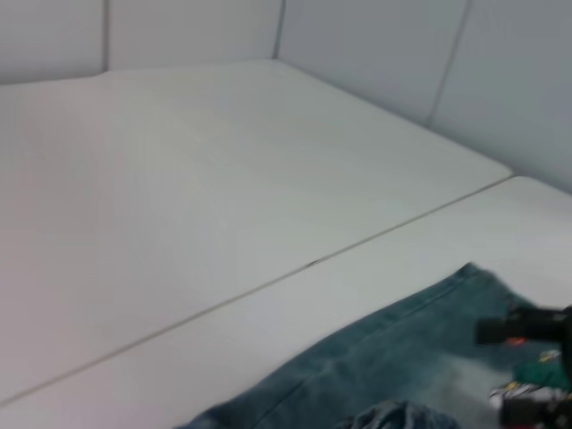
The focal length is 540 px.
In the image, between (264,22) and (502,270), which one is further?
(264,22)

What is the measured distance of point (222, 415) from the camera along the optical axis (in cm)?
37.8

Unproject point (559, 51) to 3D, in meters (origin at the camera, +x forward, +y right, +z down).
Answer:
(0.816, 0.416, -0.248)

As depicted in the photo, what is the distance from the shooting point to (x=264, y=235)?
60.1 centimetres

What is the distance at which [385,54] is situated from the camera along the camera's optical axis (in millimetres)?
1022

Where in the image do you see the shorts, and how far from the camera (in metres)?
(385, 367), 0.452 metres

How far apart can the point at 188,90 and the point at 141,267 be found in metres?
0.522

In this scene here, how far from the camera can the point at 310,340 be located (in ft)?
1.540

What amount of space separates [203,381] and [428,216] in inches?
15.73

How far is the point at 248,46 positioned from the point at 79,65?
36.2 cm

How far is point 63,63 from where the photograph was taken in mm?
891

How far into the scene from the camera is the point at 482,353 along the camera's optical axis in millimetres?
488

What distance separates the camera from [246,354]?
1.457ft

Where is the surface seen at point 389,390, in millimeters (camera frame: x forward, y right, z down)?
(432, 86, 136)

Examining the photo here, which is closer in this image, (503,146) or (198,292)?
(198,292)

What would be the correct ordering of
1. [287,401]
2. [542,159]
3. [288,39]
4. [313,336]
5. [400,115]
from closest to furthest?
1. [287,401]
2. [313,336]
3. [542,159]
4. [400,115]
5. [288,39]

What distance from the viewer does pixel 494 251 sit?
0.651 meters

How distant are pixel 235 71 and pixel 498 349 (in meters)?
0.781
